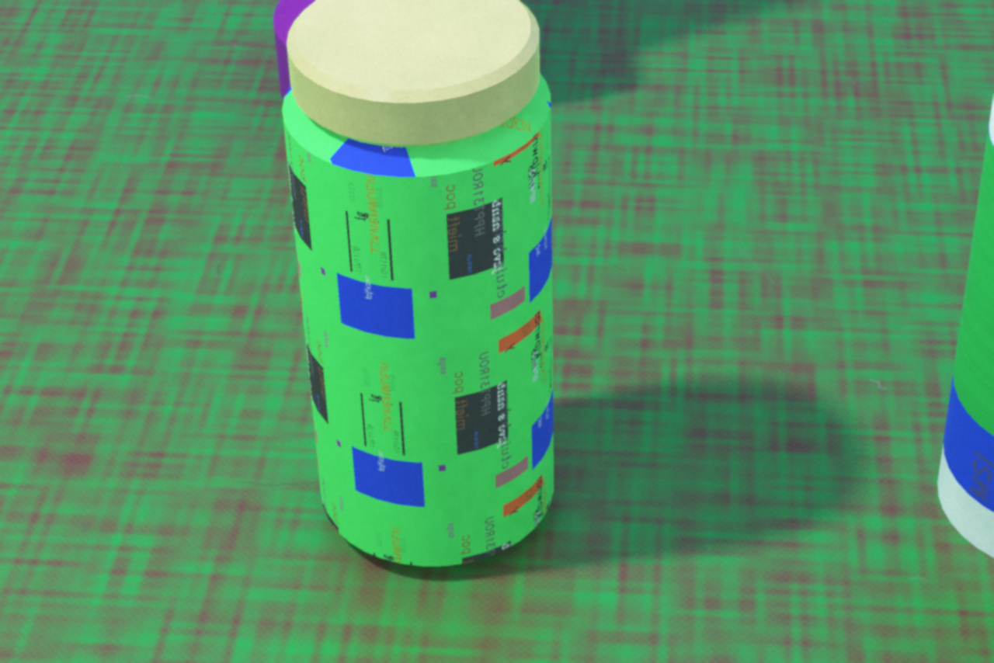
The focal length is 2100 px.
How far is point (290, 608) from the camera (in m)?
0.55
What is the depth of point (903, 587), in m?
0.55
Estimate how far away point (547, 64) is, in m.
0.76
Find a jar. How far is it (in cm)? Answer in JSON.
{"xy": [425, 270], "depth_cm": 49.0}
